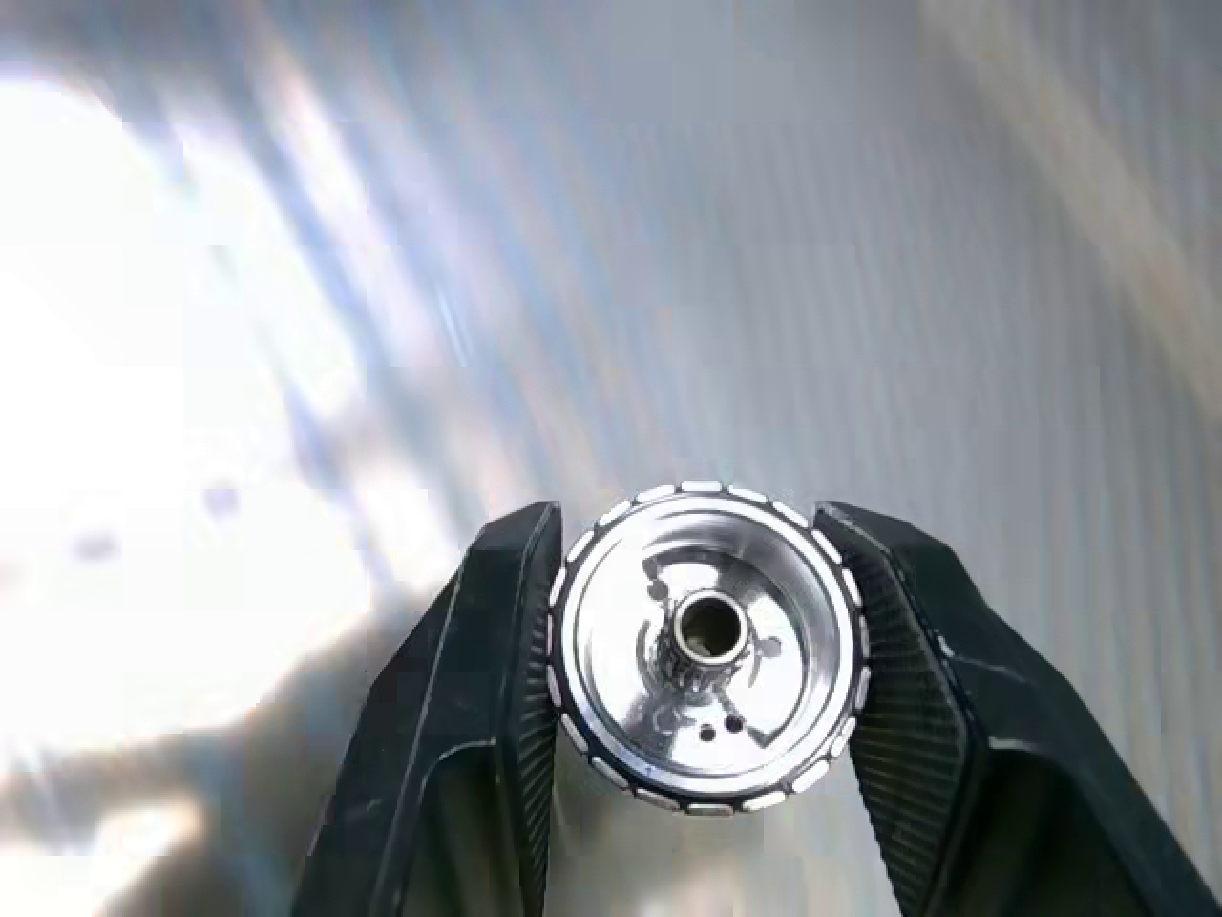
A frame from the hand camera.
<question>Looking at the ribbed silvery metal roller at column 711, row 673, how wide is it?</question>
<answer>0.034 m</answer>
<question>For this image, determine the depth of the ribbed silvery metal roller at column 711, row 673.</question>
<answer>0.079 m</answer>
